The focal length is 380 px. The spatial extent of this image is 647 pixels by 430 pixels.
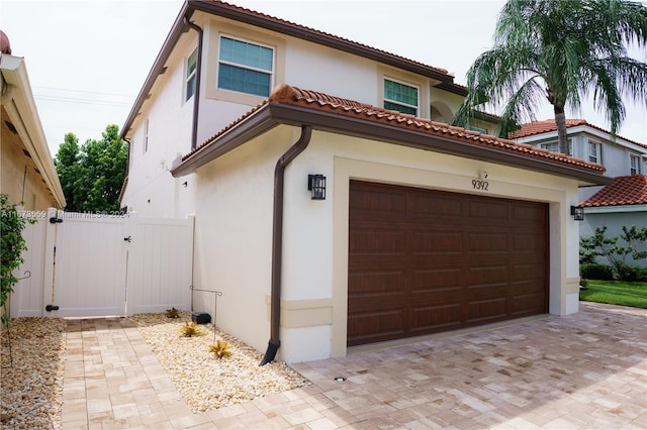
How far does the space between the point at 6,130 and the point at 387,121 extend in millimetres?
6029

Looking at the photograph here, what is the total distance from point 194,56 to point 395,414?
30.7 ft

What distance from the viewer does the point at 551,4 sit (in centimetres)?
1140

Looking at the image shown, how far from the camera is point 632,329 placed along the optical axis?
7.34 meters

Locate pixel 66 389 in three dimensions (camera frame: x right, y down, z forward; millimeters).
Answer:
(-2872, 1946, 4207)

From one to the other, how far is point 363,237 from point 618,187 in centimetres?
1721

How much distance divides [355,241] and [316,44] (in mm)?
6709

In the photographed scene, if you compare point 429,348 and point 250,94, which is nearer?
point 429,348

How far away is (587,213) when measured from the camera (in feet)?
55.0

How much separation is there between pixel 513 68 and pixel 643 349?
9.06 metres

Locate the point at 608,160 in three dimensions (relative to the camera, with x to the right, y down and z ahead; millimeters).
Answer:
(14487, -2753, 19188)

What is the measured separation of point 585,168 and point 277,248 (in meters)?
7.25

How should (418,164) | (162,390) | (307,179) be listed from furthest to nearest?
(418,164) > (307,179) > (162,390)

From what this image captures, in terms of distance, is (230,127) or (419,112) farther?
(419,112)

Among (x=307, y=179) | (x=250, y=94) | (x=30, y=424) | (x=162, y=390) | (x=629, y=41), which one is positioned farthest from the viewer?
(x=629, y=41)

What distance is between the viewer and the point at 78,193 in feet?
90.7

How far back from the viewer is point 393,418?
3.61 m

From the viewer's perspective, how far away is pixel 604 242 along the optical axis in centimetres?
1550

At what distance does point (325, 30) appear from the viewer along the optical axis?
1014 centimetres

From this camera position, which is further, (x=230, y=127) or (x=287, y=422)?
(x=230, y=127)

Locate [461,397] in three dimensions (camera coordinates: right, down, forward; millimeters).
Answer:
(1504, 1989, 4109)

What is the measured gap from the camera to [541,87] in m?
12.2

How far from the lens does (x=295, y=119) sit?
14.7 ft
